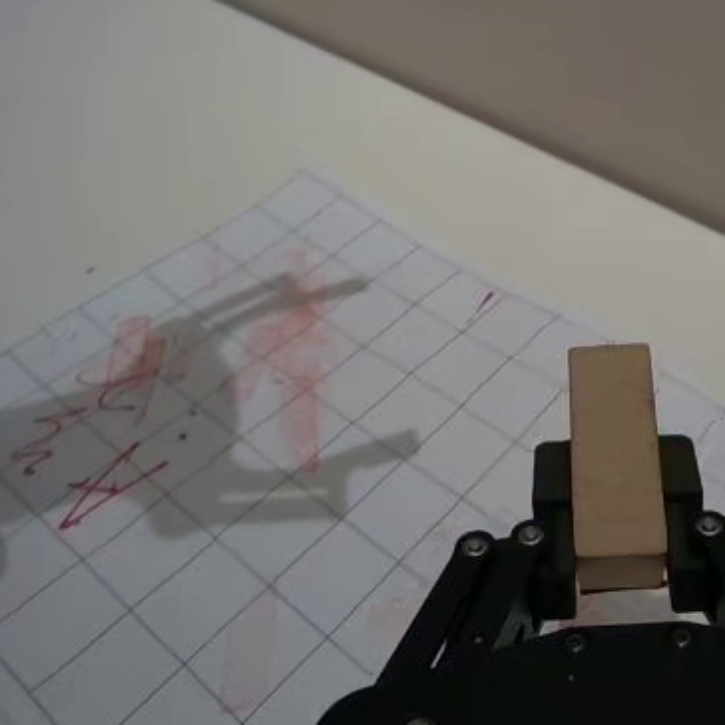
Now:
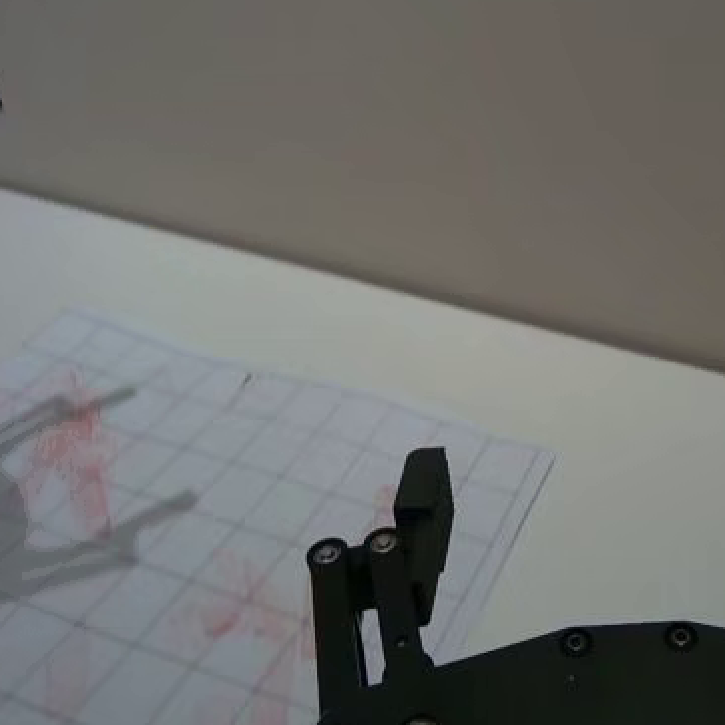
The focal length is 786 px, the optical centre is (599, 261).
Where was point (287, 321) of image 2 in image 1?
[544, 228]
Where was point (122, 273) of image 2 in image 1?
[367, 134]
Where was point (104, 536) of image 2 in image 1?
[311, 471]
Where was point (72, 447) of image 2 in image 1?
[290, 344]
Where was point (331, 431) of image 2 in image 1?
hidden
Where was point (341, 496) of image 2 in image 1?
hidden
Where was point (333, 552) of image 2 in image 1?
on the gripper
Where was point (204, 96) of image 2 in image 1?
out of view
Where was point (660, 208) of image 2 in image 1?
out of view
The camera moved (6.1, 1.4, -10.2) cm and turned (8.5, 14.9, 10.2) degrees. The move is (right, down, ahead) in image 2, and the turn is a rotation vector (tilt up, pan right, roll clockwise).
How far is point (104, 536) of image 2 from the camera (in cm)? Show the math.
In image 1: (311, 471)
Lens distortion: too large to triangulate
Depth ≈ 31.4 cm
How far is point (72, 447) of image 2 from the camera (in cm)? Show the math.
In image 1: (290, 344)
Lens distortion: too large to triangulate
Depth ≈ 34.7 cm
